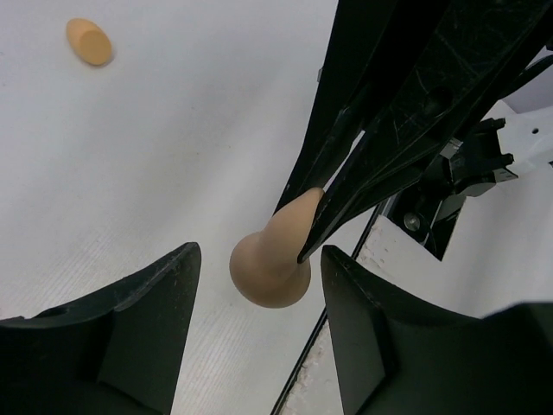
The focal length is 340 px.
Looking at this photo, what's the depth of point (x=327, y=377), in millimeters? ~412 mm
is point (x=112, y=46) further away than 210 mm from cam Yes
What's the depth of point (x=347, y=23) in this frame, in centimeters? ~11.0 cm
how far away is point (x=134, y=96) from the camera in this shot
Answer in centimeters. ~40.9 cm
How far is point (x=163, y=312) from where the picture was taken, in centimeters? ~9.9 cm
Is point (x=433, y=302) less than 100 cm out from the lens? Yes
